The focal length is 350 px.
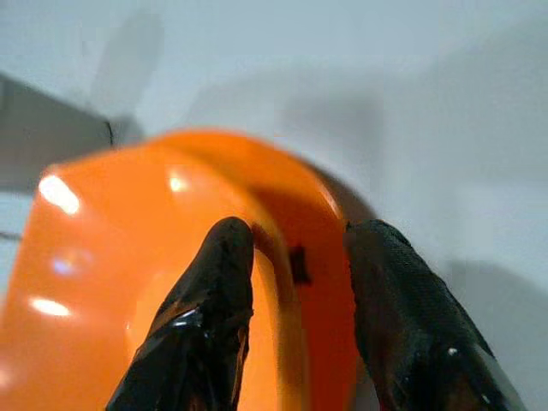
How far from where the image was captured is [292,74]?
7.41 inches

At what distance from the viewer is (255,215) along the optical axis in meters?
0.110

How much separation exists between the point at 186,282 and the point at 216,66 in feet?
0.625

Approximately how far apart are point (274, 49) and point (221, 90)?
0.043 meters

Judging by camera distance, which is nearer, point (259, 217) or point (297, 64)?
point (259, 217)

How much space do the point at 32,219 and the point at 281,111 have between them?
6.14 inches

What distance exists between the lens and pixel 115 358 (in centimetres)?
21.7

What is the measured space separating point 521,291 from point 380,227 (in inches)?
2.57

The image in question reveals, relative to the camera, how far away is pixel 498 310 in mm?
116

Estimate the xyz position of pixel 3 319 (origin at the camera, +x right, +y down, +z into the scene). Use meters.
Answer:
(-0.160, 0.069, 0.203)

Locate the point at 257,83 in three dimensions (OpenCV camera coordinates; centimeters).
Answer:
(-1.0, -7.0, 20.2)

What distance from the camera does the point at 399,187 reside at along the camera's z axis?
0.144 metres

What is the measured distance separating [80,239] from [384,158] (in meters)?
0.179

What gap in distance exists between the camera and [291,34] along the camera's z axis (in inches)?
7.66

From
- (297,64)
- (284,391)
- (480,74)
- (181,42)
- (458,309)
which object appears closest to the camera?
(458,309)

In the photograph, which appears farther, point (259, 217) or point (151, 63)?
point (151, 63)

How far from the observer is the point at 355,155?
0.515 ft

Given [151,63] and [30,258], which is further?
[151,63]

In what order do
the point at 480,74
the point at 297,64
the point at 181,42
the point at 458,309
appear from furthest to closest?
1. the point at 181,42
2. the point at 297,64
3. the point at 480,74
4. the point at 458,309

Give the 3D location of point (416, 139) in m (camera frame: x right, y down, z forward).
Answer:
(0.059, -0.026, 0.143)

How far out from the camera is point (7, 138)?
0.740ft

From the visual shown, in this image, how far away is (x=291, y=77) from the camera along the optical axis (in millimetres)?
188
